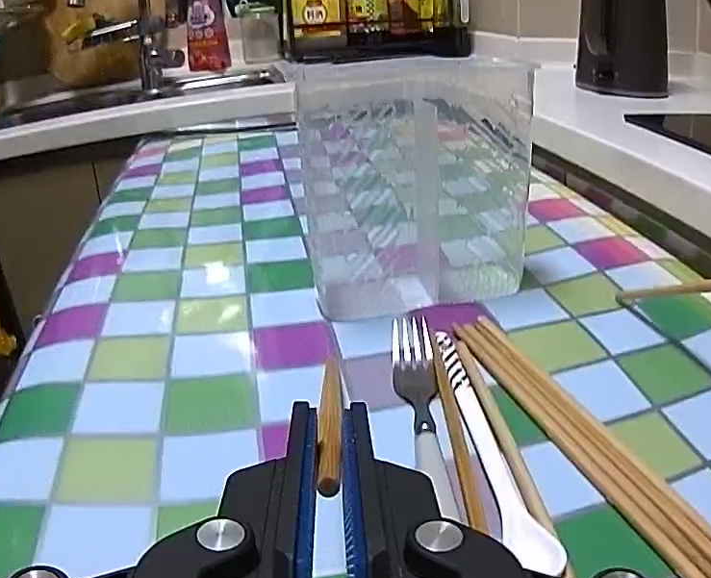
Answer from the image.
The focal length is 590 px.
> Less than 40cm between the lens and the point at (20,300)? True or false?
False
